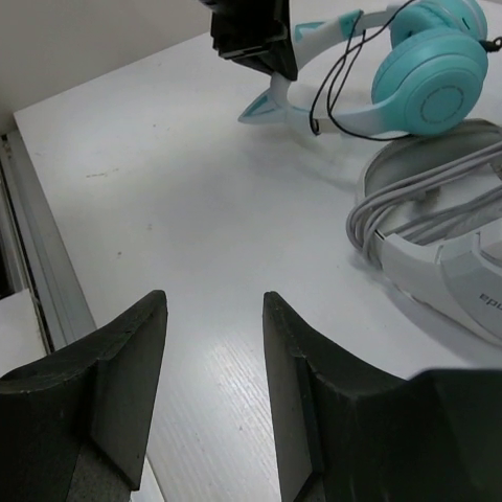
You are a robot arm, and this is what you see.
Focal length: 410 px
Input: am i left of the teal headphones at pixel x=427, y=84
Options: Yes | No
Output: Yes
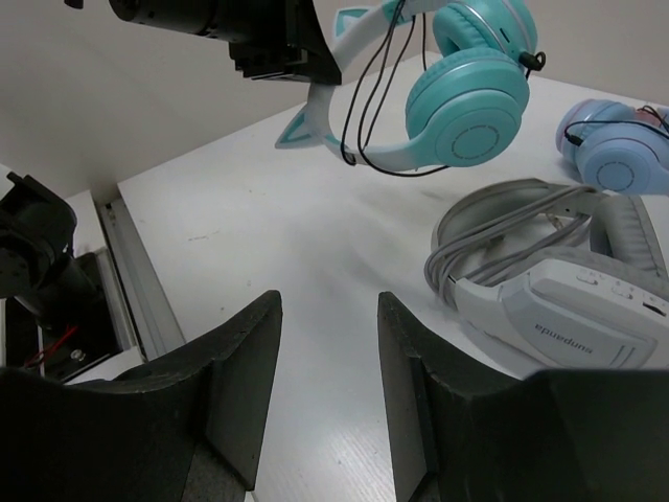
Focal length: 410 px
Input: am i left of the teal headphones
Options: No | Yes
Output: Yes
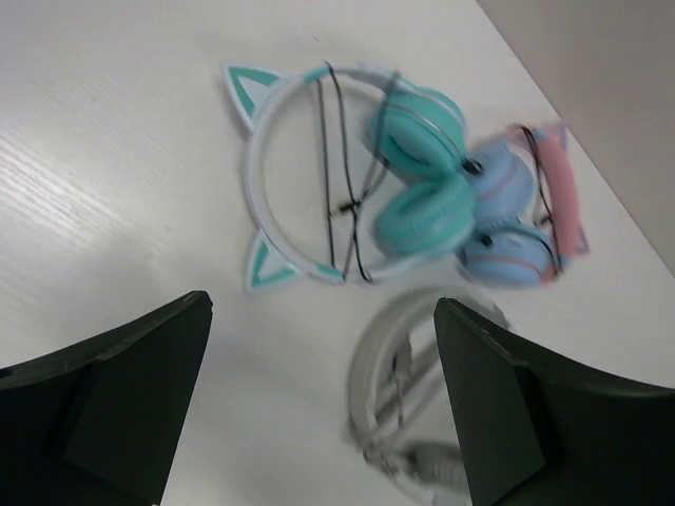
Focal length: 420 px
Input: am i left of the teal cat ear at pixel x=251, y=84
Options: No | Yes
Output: No
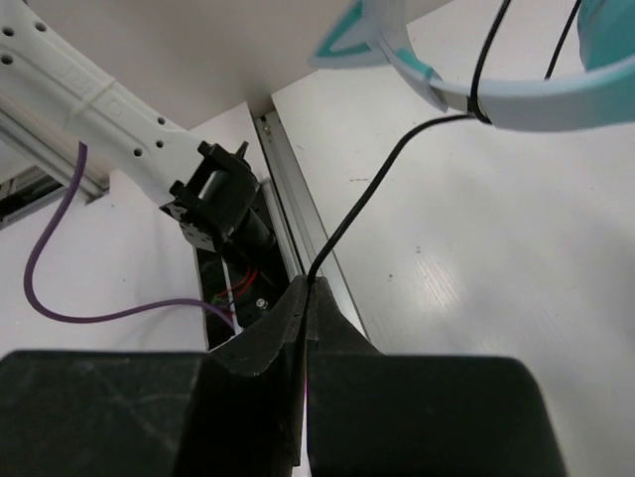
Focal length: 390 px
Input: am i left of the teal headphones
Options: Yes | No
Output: Yes
